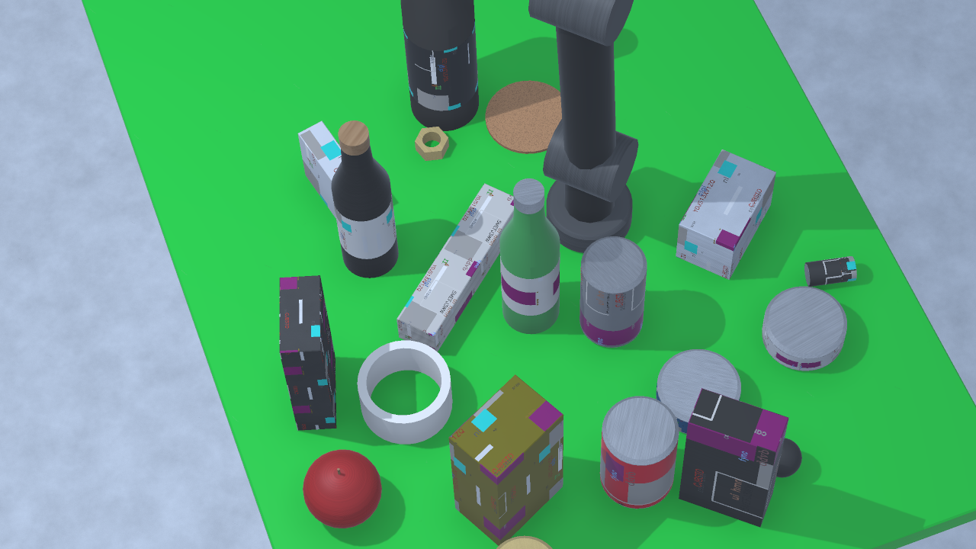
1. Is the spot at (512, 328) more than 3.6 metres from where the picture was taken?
No
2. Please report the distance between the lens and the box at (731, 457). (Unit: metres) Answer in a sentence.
Its depth is about 2.03 metres.
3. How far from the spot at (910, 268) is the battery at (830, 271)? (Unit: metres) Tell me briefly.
Close to 0.96 metres.
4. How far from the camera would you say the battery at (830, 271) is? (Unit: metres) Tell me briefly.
Close to 2.25 metres.
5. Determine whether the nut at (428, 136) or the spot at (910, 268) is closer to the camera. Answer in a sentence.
The nut at (428, 136) is closest.
